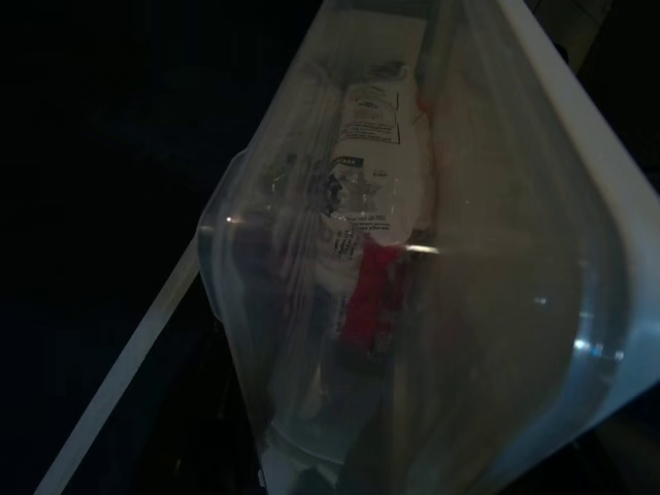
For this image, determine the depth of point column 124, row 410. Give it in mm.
About 585mm.
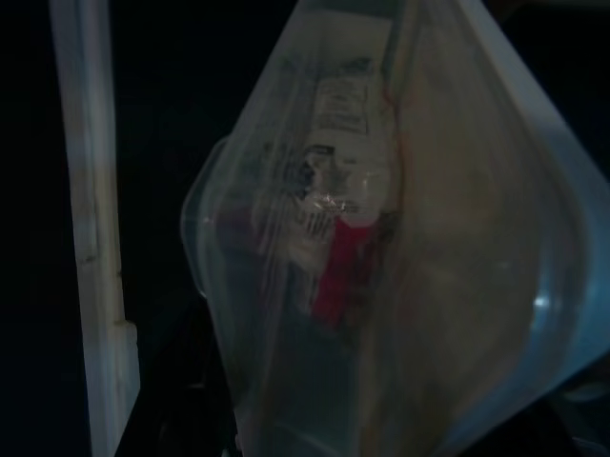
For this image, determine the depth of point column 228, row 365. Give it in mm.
About 77mm.
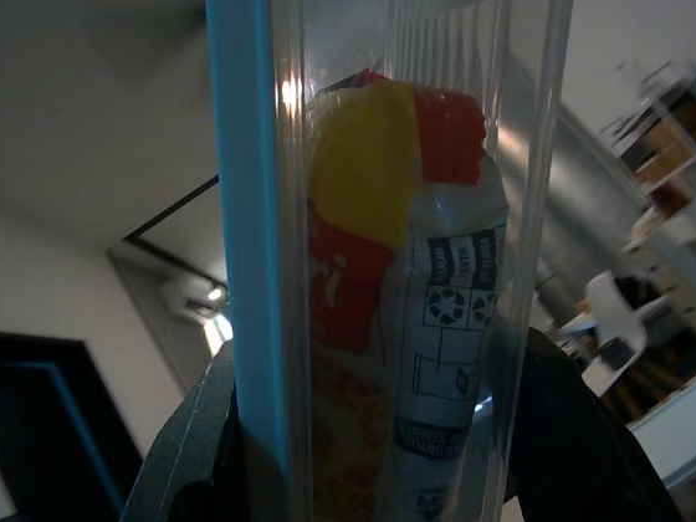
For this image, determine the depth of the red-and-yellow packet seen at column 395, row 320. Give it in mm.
About 75mm.
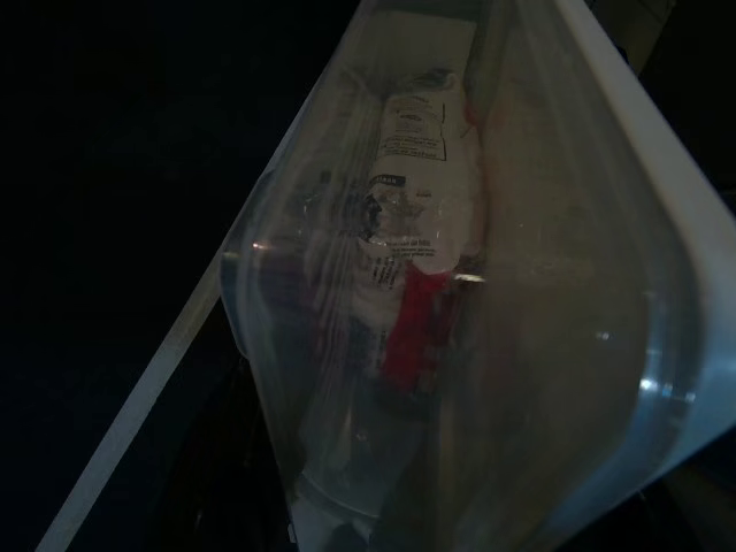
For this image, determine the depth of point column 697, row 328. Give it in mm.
About 98mm.
